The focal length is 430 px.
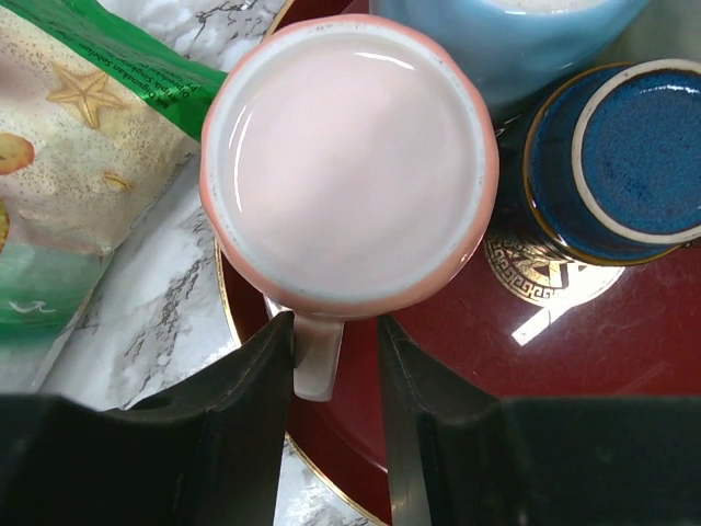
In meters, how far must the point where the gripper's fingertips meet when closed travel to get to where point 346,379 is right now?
0.064

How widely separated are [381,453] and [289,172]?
0.150 meters

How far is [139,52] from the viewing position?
15.5cm

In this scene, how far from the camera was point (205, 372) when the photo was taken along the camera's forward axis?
93mm

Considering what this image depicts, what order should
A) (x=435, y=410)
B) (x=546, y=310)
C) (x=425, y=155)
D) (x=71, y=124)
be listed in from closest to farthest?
1. (x=435, y=410)
2. (x=425, y=155)
3. (x=71, y=124)
4. (x=546, y=310)

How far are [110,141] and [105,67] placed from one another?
2.3 cm

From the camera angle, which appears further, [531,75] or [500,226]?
[500,226]

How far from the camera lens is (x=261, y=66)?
0.351ft

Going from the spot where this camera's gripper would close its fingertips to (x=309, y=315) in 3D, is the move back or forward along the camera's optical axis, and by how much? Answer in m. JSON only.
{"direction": "back", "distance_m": 0.022}

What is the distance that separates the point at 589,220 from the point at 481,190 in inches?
1.41

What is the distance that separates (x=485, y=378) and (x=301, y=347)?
0.105 m

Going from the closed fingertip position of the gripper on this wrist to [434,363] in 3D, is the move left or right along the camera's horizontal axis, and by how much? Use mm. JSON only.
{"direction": "right", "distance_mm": 25}

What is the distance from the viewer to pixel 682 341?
0.649 feet

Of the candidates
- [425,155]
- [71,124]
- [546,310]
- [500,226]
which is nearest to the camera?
[425,155]

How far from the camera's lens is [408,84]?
4.21 inches

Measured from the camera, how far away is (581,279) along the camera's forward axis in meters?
0.197

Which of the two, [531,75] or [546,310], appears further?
[546,310]

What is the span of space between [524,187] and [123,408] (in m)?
0.207

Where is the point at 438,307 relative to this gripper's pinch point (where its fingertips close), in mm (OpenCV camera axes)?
(46, -1, 51)

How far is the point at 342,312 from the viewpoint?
0.113 meters

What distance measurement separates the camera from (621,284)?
0.197 meters

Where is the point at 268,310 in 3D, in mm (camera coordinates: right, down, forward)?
(-39, 19, 196)

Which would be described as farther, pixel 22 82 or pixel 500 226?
pixel 500 226

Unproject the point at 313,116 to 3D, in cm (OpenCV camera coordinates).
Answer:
(-1.0, -3.8, 10.8)

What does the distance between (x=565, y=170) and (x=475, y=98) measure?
0.034 meters

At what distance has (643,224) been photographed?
117 millimetres

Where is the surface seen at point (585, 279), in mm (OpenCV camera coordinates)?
(107, 5, 197)
